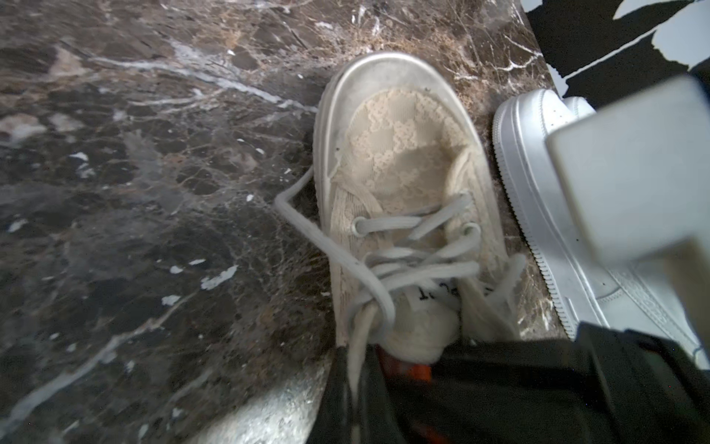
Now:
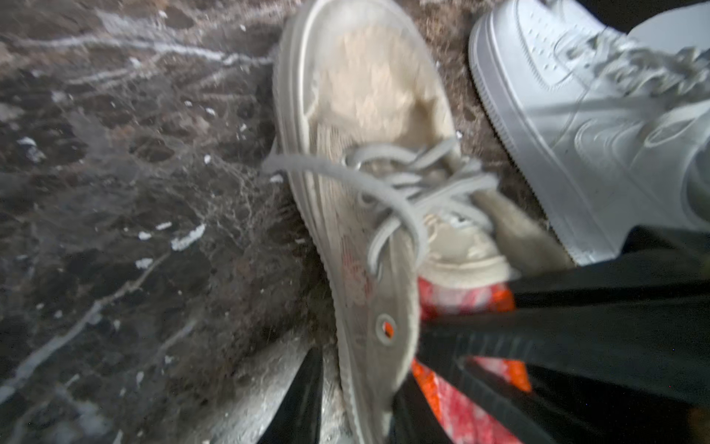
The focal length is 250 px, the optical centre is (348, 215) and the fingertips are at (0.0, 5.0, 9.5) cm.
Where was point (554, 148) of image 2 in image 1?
[565, 234]
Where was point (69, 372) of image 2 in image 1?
[69, 417]
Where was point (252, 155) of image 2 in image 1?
[291, 200]
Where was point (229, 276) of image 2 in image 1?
[252, 324]
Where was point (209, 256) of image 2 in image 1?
[236, 300]
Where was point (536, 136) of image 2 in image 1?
[549, 219]
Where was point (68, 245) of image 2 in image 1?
[97, 270]
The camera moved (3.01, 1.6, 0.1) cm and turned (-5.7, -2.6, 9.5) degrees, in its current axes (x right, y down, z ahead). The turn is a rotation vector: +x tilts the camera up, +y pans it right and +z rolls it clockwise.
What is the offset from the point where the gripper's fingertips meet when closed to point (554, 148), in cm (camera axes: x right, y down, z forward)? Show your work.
Match in image 1: (565, 234)
Lens distortion: small
Without the rotation = (565, 234) rotated by (5.7, 2.6, -9.5) degrees = (585, 171)
Disparity in x = 585 - 554 = 31 px
Pixels from centre = 585 - 348 = 237 px
Depth = (focal length · move right - pixels from centre · move ahead) / disparity = (250 · 3.01 - 237 · 0.1) / 31 = (752.5 - 23.7) / 31 = 728.8 / 31 = 23.5 cm
Right of the camera ≈ 19.4 cm
Down from the camera ≈ -5.9 cm
Offset = (right, down, depth) - fingertips = (19.4, -5.9, 23.5) - (0.0, 5.0, 9.5) = (19.4, -10.9, 14.0) cm
Between the fingers? no
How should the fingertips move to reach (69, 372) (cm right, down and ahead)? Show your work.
Match in image 1: (69, 417)
Lens distortion: small
Without the rotation = (69, 417) rotated by (5.7, 2.6, -9.5) degrees = (143, 408)
Disparity in x = 143 - 69 = 74 px
Pixels from centre = 143 - 348 = -205 px
Depth = (focal length · move right - pixels from centre · move ahead) / disparity = (250 · 3.01 - (-205) · 0.1) / 74 = (752.5 - (-20.5)) / 74 = 773 / 74 = 10.4 cm
Right of the camera ≈ -11.7 cm
Down from the camera ≈ 6.2 cm
Offset = (right, down, depth) - fingertips = (-11.7, 6.2, 10.4) - (0.0, 5.0, 9.5) = (-11.7, 1.2, 0.9) cm
Between the fingers? no
